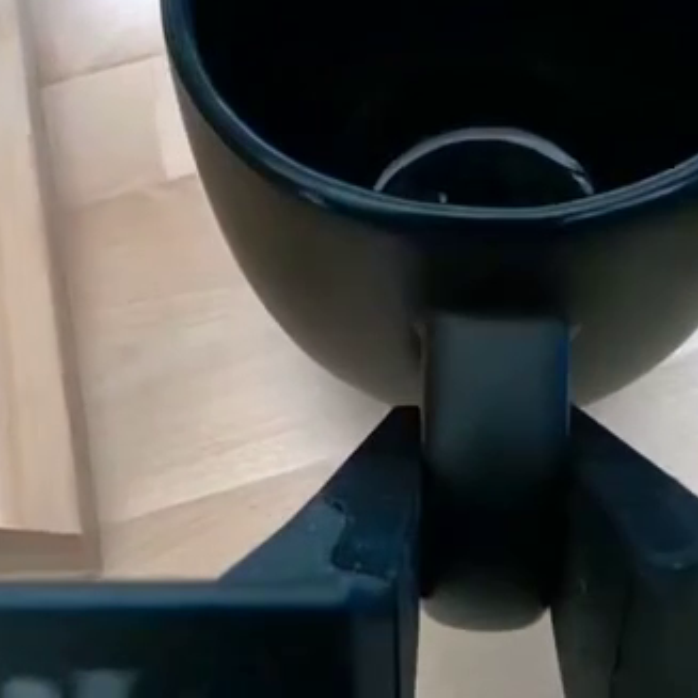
In reality, the handle seen at (498, 402) is 1.6 centimetres wide.
Going straight from the black mug seen at (498, 107) to the handle seen at (498, 402) covers 10.2 centimetres.
The z-distance from the camera to the black mug is 16.3 centimetres.
